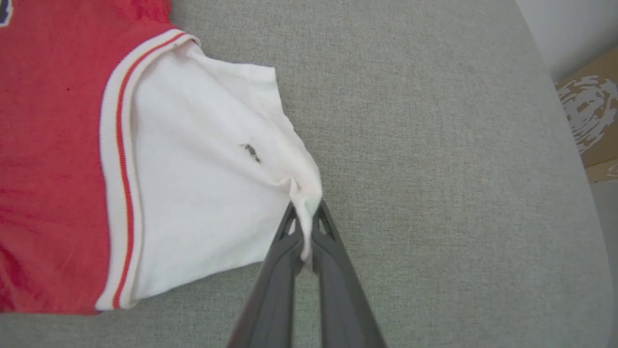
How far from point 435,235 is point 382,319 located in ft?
0.207

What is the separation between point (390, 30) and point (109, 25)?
203 mm

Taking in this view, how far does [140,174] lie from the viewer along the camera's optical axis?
127 millimetres

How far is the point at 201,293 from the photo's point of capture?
125 millimetres

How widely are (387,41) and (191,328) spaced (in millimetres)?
240

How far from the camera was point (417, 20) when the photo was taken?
206 millimetres

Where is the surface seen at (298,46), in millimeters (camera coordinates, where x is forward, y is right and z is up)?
(170, -9, 105)

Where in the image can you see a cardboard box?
[588,115]

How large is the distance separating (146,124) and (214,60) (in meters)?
0.057

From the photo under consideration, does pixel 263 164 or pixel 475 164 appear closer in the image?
pixel 263 164

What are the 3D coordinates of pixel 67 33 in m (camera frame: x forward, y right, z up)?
(0.135, -0.150, 0.098)

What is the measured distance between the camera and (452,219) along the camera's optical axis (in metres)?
0.158

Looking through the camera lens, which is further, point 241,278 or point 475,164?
point 475,164

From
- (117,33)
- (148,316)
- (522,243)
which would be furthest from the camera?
(522,243)

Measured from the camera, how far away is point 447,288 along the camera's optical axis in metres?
0.146

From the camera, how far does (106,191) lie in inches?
4.84

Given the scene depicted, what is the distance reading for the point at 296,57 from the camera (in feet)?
0.547

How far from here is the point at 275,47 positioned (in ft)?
0.546
